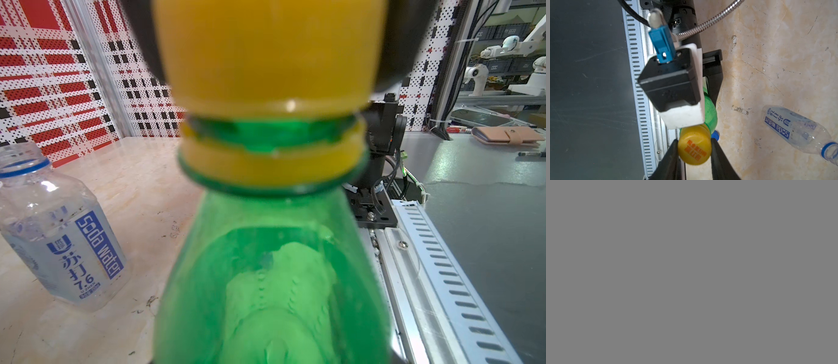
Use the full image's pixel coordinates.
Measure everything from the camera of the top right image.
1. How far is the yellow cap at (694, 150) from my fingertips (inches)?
0.5 in
